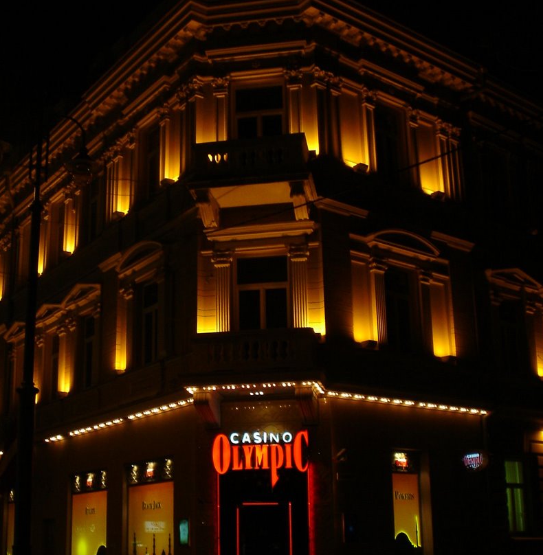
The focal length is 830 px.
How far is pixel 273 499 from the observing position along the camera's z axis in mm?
18712

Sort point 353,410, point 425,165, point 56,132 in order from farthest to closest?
point 56,132 > point 425,165 > point 353,410

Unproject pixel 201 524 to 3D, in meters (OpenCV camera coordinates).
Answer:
(-1.58, 5.58, 18.70)

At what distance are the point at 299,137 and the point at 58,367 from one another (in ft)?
39.1

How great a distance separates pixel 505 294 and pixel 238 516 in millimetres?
10924

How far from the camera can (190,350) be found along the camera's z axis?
1967 cm

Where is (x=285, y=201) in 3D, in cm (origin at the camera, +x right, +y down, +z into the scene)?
(34, -184, 2029)

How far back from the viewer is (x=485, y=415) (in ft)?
74.2

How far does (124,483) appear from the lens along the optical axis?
22.1m

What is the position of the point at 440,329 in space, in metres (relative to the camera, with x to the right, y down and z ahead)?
(4.56, 1.40, 22.42)

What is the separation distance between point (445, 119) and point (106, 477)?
14.1m

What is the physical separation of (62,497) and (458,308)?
42.2 feet

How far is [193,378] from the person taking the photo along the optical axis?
1827 centimetres

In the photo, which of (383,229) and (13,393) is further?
(13,393)

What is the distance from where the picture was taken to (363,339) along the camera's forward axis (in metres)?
20.4

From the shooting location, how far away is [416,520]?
20.5 m

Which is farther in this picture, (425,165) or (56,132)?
(56,132)

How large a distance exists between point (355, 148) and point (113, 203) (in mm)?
7525

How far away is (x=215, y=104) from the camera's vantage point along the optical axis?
71.5 feet

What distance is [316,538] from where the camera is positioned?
18.2 m

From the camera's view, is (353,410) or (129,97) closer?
(353,410)

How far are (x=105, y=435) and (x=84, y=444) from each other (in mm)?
1428

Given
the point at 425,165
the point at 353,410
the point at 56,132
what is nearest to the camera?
the point at 353,410
